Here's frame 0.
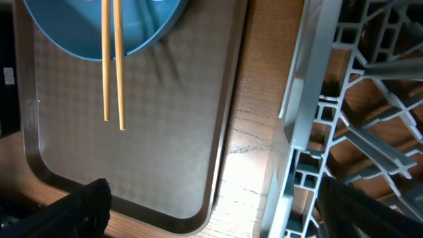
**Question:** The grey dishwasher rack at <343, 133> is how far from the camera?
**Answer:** Approximately 18.9 centimetres

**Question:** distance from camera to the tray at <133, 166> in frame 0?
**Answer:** Approximately 28.2 centimetres

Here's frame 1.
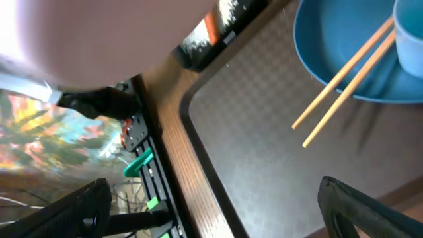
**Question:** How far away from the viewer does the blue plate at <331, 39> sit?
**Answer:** Approximately 27.4 centimetres

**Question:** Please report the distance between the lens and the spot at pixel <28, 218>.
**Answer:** Approximately 6.0 centimetres

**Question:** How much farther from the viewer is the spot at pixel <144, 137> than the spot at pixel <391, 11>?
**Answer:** Approximately 17.3 centimetres

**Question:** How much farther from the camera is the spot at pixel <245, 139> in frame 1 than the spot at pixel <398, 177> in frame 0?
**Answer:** 12.0 centimetres

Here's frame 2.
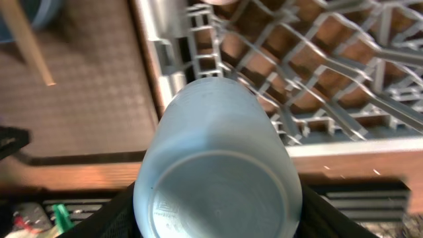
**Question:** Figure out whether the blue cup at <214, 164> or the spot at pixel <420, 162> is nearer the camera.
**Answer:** The blue cup at <214, 164>

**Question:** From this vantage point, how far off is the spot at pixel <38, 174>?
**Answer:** Approximately 40.6 centimetres

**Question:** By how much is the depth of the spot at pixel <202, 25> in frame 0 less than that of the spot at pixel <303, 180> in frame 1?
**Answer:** 3.4 centimetres

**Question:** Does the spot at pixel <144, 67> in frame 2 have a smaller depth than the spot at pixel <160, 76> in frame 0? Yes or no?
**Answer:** No

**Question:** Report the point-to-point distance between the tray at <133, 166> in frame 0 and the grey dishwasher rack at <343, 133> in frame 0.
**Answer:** Approximately 24.4 centimetres

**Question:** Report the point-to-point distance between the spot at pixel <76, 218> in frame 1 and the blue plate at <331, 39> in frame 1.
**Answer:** Approximately 31.6 centimetres

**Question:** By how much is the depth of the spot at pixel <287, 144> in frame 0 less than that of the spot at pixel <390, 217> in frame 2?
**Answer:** 16.8 centimetres

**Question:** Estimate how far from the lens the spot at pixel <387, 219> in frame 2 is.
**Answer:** Approximately 30.0 centimetres

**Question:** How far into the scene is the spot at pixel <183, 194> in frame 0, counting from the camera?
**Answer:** Approximately 26.7 centimetres

